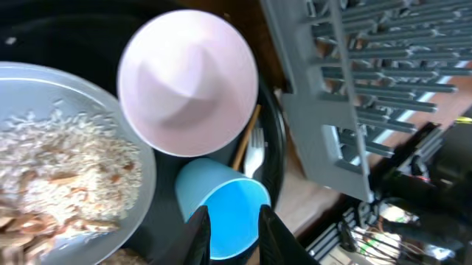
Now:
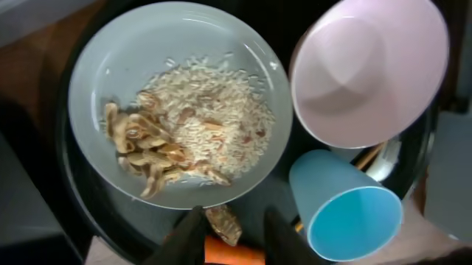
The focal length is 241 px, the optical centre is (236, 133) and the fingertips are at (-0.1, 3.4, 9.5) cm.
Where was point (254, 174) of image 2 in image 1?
[139, 207]
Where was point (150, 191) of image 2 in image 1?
out of view
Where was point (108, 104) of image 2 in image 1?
out of view
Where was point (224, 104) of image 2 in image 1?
[71, 153]
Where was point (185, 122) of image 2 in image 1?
[28, 188]
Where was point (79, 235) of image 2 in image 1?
out of view
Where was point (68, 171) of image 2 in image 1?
out of view
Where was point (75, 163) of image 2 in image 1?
out of view
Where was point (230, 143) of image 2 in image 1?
[96, 188]
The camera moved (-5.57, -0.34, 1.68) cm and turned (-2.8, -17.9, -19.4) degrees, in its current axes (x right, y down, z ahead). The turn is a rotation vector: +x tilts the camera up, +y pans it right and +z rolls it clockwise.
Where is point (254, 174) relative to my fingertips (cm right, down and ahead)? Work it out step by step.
In image 1: (139, 207)
Lens distortion: small
Without the rotation = (139, 207) rotated by (2.8, 17.9, 19.4) degrees = (203, 168)
Disparity in x = 203 - 254 = -51 px
Pixels from centre = 203 - 236 = -33 px
Depth = (focal length × move right - pixels from centre × move ahead) / disparity = (241 × (-5.57) - (-33) × 1.68) / (-51) = (-1342.37 - (-55.44)) / (-51) = -1286.93 / (-51) = 25.2 cm
Right of the camera ≈ 1.8 cm
Down from the camera ≈ 4.4 cm
From the fingertips = (right, down, depth) - fingertips = (1.8, 4.4, 25.2) - (-0.1, 3.4, 9.5) = (1.9, 1.0, 15.7) cm
Is that point where the fingertips would close? no
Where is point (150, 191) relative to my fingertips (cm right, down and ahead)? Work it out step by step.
In image 1: out of view, so can't triangulate
Depth by eye ≈ 21.9 cm
Right of the camera = (x - centre x) × depth / focal length = (150 - 236) × 21.9 / 241 = -7.8 cm
Down from the camera = (y - centre y) × depth / focal length = (191 - 133) × 21.9 / 241 = 5.3 cm
From the fingertips = (right, down, depth) - fingertips = (-7.8, 5.3, 21.9) - (-0.1, 3.4, 9.5) = (-7.7, 1.9, 12.4) cm
Is that point where the fingertips would close? no
